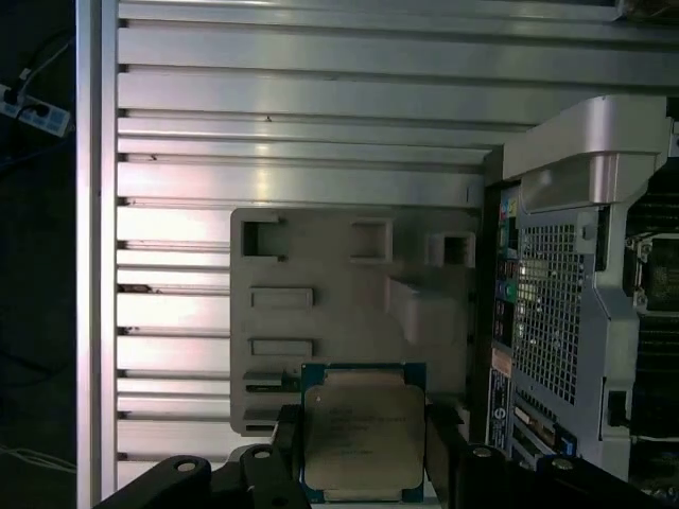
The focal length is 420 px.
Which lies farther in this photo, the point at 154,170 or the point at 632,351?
the point at 154,170

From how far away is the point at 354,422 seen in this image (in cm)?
14.9

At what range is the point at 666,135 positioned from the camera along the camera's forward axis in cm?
22.0

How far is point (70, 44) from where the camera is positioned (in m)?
1.163

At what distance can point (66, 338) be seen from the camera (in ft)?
3.934

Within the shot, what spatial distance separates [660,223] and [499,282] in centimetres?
15.7

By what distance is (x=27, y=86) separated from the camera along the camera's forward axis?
1.152 meters

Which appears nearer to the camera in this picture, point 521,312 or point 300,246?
point 521,312

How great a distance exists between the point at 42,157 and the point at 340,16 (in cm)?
114.6

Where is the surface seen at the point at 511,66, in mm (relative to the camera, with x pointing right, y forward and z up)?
(160, 382, 179)

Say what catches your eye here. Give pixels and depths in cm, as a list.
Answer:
- cpu (363, 429): 14.9 cm
- grey parts fixture (350, 308): 38.3 cm

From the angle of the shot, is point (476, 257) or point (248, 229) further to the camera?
point (476, 257)

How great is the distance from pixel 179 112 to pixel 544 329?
0.351 m

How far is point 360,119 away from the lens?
1.255ft

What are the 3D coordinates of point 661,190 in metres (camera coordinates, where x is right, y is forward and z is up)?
(0.289, 0.371, 0.063)

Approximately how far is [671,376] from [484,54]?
34.2cm

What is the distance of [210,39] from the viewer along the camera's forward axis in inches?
14.76

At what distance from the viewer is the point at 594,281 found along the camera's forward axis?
0.238 m
